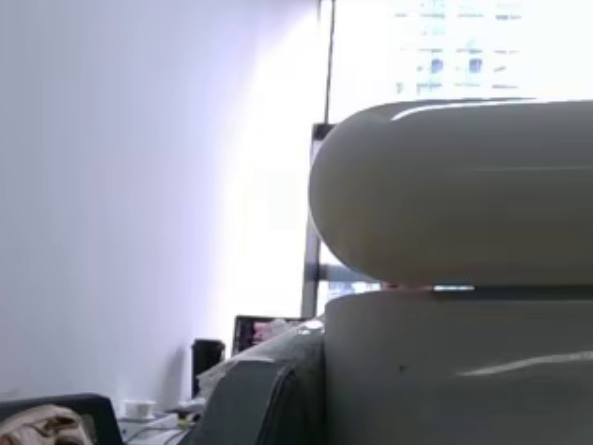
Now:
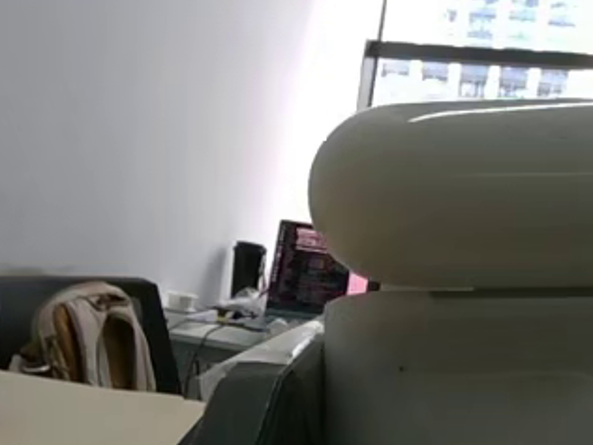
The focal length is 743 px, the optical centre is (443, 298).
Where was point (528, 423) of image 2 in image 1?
moved
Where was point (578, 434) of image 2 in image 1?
moved
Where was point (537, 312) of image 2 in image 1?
moved
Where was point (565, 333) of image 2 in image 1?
moved
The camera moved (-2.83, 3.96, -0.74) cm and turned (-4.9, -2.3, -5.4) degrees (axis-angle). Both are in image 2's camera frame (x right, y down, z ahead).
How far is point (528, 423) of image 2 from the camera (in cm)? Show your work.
Same point in image 1: it moved, so can't triangulate
Depth: about 8.4 cm
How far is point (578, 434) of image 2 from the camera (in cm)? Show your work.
Same point in image 1: it moved, so can't triangulate
Depth: about 8.3 cm
